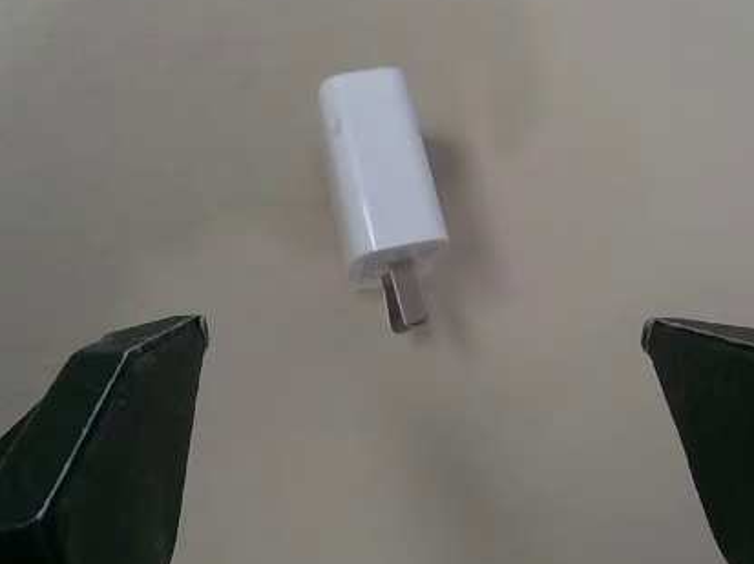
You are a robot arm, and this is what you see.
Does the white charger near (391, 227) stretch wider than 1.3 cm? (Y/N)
Y
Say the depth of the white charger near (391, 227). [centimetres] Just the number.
17.4
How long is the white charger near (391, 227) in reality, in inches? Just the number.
2.6
